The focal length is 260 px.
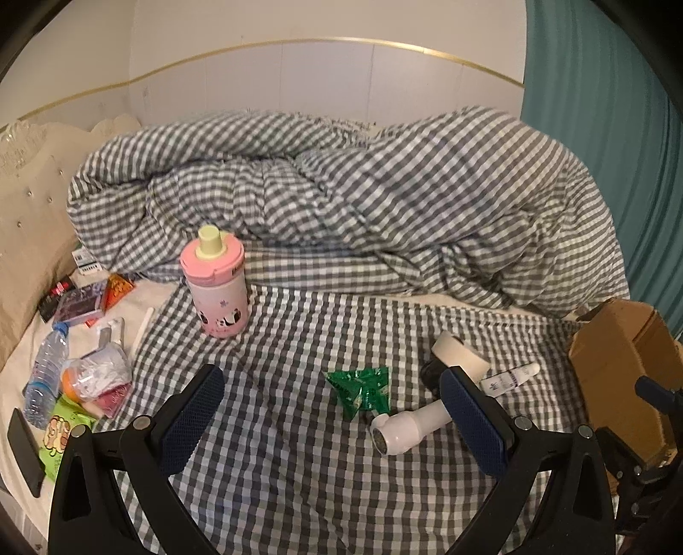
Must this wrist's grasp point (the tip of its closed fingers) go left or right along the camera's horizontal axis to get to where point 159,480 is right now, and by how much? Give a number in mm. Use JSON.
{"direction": "left", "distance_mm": 42}

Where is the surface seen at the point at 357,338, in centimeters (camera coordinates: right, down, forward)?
(3.7, 6.6, 37.1)

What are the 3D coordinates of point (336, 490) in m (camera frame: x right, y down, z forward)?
(0.005, 0.202, 0.214)

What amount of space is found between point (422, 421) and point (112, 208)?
56.0 centimetres

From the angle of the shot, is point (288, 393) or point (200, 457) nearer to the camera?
point (200, 457)

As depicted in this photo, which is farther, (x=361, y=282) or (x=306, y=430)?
(x=361, y=282)

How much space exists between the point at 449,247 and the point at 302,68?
103.8cm

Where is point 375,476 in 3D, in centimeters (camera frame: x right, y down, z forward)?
(4.6, 19.2, 22.4)

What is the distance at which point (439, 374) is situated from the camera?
30.0 centimetres

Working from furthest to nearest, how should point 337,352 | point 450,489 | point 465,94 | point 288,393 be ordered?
point 465,94 → point 337,352 → point 288,393 → point 450,489

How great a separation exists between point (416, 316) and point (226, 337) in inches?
11.60

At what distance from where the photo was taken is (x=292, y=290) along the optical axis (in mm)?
425

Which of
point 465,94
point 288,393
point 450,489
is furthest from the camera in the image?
point 465,94

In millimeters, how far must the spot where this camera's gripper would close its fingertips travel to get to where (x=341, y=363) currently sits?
218

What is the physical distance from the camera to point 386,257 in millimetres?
408

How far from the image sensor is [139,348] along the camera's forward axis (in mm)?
318

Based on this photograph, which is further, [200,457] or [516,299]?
[516,299]

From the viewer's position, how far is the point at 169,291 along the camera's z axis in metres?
0.417

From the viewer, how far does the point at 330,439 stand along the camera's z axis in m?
0.256

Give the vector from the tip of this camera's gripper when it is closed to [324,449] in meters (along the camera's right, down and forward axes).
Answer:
(-0.007, 0.133, 0.116)

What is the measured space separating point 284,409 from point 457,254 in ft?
1.170

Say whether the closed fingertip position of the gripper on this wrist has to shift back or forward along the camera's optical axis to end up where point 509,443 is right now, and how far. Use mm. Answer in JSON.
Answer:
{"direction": "back", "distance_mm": 74}

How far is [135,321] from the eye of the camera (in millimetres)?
365

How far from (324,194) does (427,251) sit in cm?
19.2

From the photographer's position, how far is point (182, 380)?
0.954 ft

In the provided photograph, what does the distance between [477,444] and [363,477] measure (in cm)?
20.7

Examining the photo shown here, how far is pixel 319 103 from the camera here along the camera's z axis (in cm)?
93.6
